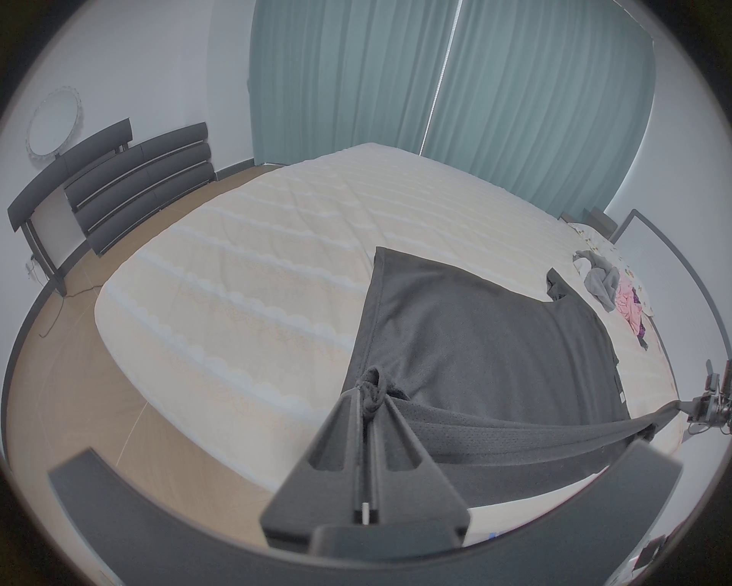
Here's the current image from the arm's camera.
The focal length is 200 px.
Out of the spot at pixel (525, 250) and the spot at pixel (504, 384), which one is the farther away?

The spot at pixel (525, 250)

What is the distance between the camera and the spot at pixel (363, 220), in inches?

Around 14.2 inches

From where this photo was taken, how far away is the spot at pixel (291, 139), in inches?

Around 60.3 inches

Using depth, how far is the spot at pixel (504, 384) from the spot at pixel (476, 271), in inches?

Around 7.9 inches

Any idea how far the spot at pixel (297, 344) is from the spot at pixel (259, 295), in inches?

Around 3.2 inches

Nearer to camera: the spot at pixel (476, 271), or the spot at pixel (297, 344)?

The spot at pixel (297, 344)

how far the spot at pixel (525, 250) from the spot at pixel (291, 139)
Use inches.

Around 81.9 inches

